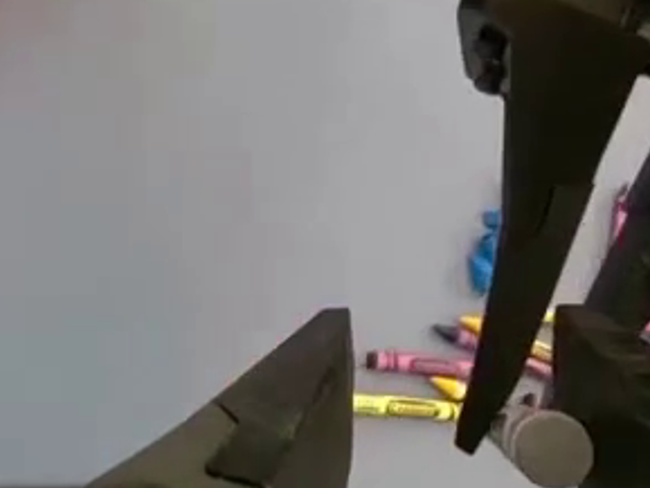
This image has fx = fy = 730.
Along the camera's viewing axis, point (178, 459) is 0.064 m out.
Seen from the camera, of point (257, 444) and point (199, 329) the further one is point (199, 329).
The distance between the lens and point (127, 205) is 0.317 m.
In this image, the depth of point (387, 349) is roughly 0.346 m.
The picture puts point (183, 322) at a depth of 0.312 m.
